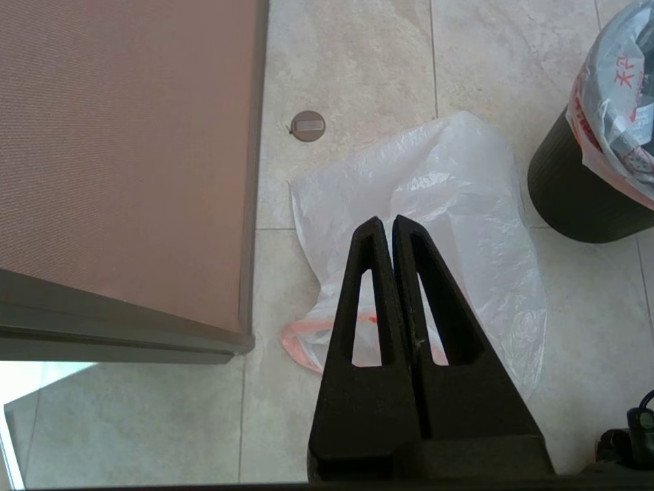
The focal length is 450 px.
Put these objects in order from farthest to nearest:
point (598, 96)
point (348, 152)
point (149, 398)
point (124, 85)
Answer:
point (348, 152), point (149, 398), point (598, 96), point (124, 85)

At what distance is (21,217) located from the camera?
0.23 metres

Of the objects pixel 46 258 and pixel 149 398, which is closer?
pixel 46 258

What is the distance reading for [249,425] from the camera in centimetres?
63.5

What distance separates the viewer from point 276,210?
740 millimetres

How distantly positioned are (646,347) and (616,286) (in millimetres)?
98

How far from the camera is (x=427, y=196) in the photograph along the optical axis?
56.8cm

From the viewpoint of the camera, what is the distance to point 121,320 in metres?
0.29

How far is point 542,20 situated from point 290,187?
0.58 meters

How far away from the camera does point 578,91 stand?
1.584ft

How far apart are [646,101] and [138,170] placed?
0.61 metres

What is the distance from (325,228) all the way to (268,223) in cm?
11.7

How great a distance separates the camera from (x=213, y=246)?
526mm

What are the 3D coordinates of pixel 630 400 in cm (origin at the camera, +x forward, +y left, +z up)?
(62.6, -44.1, -22.6)

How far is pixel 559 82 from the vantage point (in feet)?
2.61

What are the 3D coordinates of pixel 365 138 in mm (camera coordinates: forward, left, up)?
(772, -65, 182)

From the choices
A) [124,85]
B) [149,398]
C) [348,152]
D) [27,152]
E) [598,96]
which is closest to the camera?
[27,152]

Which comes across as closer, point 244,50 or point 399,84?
point 244,50

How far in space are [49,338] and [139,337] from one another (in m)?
0.06

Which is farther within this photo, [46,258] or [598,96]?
[598,96]

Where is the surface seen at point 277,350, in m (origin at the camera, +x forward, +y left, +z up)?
(0.665, 0.074, -0.155)

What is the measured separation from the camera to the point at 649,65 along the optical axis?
0.55 m

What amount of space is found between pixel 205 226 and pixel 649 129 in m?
0.59
